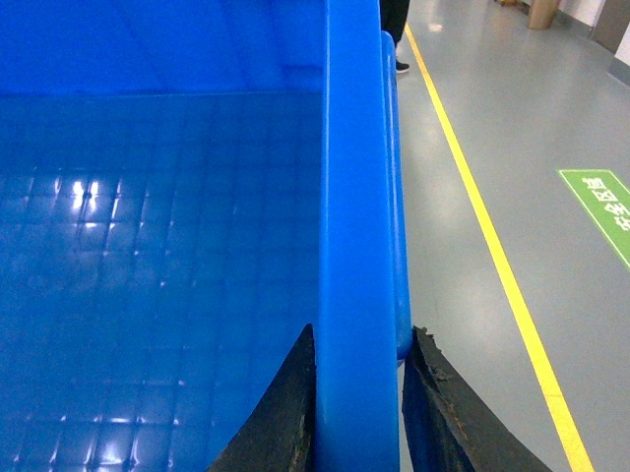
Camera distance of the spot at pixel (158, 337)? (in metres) Approximately 0.234 m.
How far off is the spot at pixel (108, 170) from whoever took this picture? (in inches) The camera is 11.0 in from the spot at pixel (108, 170).
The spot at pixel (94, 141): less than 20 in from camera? Yep.
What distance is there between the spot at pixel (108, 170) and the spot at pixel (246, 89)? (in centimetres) It's about 11.5 cm.
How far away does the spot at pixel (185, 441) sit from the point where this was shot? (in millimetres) Around 223 mm.
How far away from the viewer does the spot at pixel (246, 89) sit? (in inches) 11.4 in.
